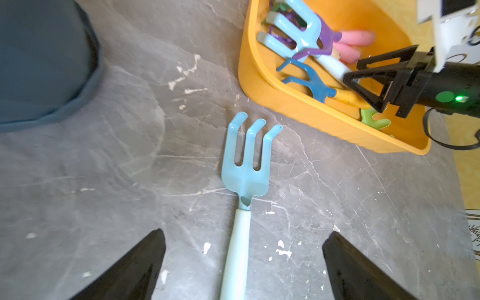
Q: Please say distance from gripper finger tip until the orange storage box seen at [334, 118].
A: 175 mm
Q: How much left-right adjustment before the fingers are lined up with the light blue three-tined hand rake seen at [247, 181]?
A: right 8 mm
Q: After a 50 mm push forward along its pointing axis, is the end effector still shy of the light blue three-tined hand rake seen at [247, 181]? (yes/no)
A: yes
